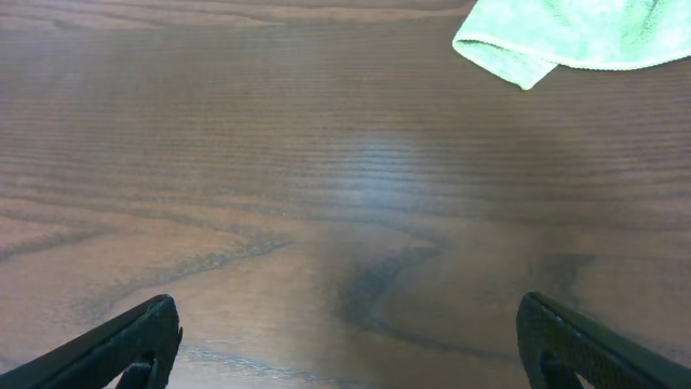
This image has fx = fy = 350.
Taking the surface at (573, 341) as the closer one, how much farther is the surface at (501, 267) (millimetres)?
~107 millimetres
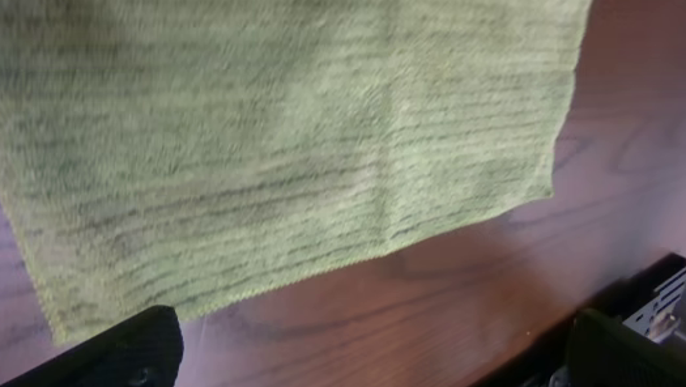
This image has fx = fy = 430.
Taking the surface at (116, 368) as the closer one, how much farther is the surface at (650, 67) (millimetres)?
~249 millimetres
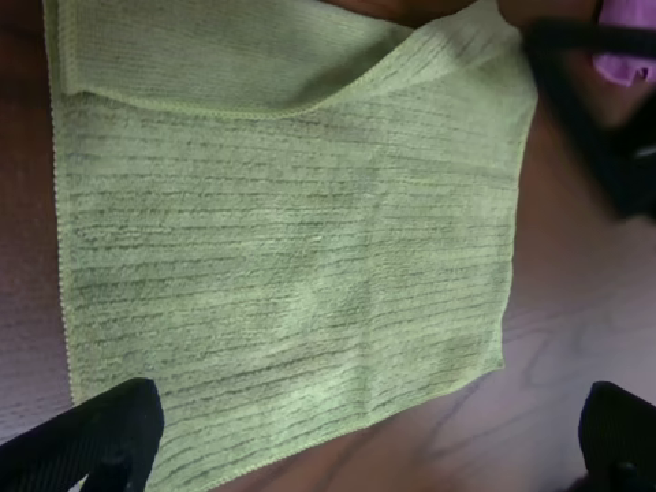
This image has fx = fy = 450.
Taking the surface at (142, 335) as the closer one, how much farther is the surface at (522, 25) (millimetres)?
~132 millimetres
